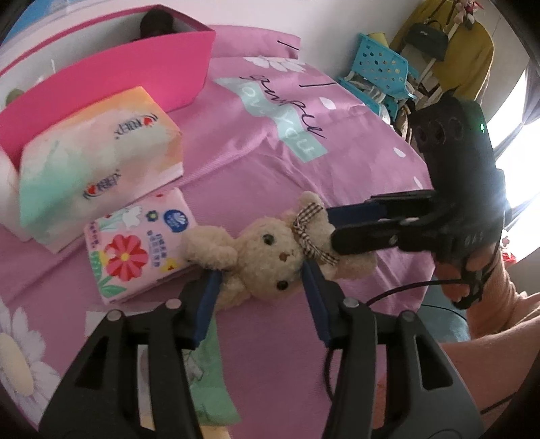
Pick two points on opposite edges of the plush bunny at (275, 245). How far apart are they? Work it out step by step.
Real size ~ 4.8 cm
Endpoints: (268, 217), (288, 295)
Apparent size = sqrt((288 - 268)**2 + (295 - 217)**2) = 81 px
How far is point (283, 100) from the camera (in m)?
0.26
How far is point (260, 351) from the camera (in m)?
0.11
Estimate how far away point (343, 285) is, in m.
0.15
